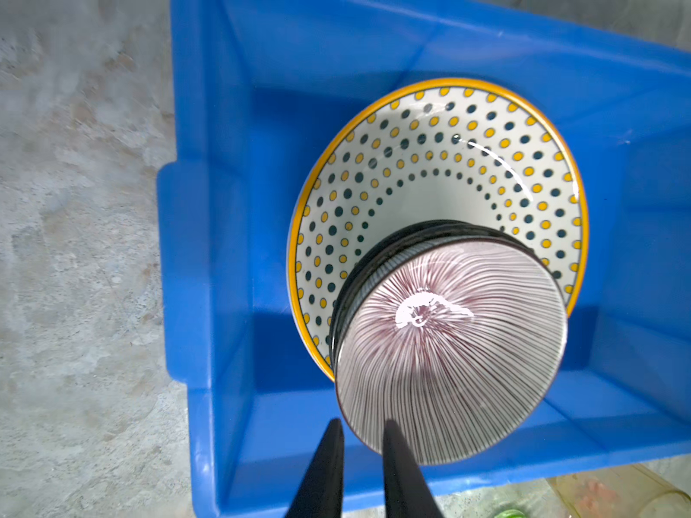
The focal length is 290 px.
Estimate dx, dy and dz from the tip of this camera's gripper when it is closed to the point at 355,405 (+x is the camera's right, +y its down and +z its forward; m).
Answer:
(0.000, 0.012, 0.045)

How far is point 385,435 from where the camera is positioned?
0.272 feet

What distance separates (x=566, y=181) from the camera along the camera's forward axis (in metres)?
0.187

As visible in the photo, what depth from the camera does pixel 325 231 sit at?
0.187m

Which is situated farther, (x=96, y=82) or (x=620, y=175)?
(x=620, y=175)

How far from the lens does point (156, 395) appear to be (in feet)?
0.748

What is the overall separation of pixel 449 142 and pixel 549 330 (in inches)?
4.85

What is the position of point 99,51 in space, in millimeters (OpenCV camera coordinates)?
(-152, -121, 194)

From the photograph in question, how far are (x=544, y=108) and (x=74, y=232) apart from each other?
1.099 ft

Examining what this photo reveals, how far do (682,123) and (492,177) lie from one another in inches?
6.28

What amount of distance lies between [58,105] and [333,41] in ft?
0.587

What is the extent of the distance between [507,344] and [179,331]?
6.49 inches

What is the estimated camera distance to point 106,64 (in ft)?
0.642

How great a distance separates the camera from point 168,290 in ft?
0.415

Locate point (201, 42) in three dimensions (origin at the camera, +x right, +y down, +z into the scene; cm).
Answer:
(-5.4, -7.7, 11.6)

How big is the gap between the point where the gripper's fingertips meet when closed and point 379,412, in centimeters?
6.5

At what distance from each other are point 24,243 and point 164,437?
15.9 centimetres

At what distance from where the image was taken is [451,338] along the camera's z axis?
0.175 meters

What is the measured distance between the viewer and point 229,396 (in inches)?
6.29

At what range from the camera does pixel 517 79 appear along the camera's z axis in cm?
17.0

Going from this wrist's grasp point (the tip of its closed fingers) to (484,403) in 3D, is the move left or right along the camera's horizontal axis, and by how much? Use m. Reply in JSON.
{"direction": "right", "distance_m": 0.074}

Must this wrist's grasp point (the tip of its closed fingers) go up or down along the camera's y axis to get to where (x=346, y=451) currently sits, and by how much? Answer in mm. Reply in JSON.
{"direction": "down", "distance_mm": 58}

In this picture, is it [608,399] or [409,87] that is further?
[608,399]

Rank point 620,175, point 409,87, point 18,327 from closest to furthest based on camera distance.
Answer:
1. point 409,87
2. point 18,327
3. point 620,175

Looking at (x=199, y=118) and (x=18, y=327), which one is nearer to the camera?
(x=199, y=118)

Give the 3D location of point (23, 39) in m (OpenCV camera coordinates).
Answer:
(-0.190, -0.122, 0.188)

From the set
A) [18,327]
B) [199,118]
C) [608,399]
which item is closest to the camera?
[199,118]
